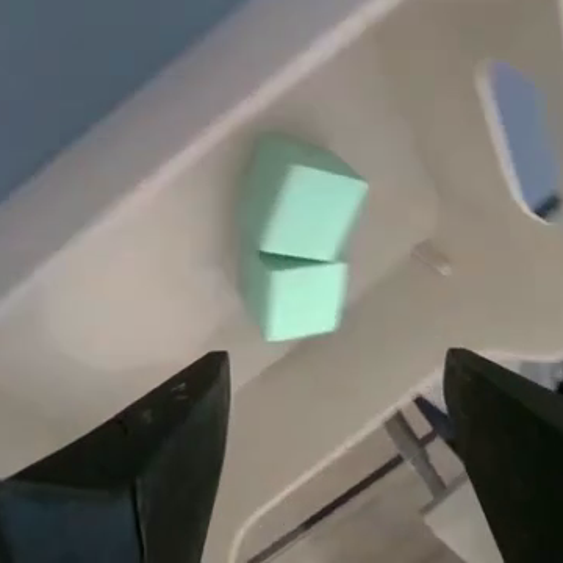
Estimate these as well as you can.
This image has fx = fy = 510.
Query: how much do i slide the jaws over and up or down so they're lined up on the cube at pixel (304, 188)
Roughly is fine.
Result: left by 0 in / up by 1 in
Query: The cube at pixel (304, 188) is how far from the camera? Roughly is fine.
Result: 6 in
